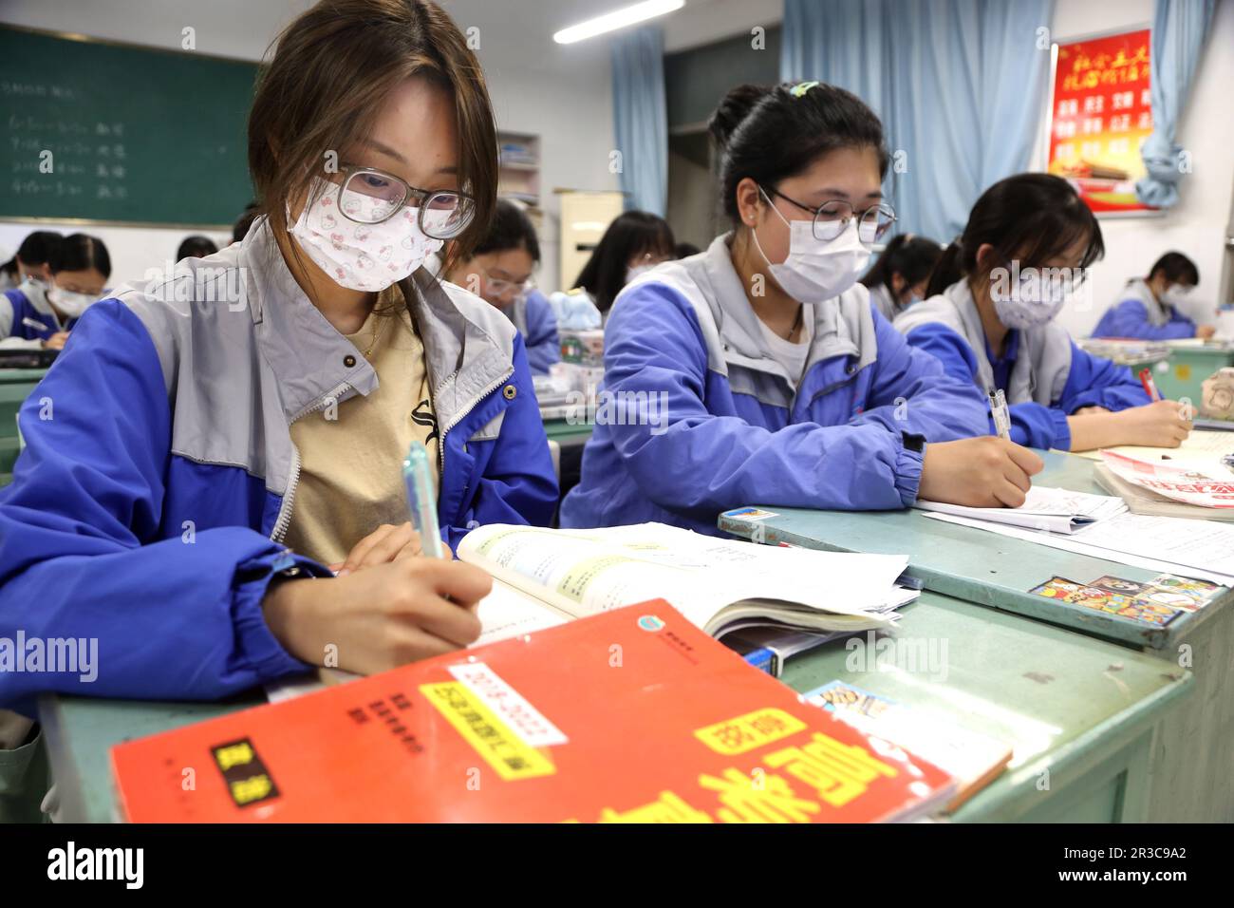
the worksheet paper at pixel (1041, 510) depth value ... 101.2 cm
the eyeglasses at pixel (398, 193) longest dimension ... 11.3 cm
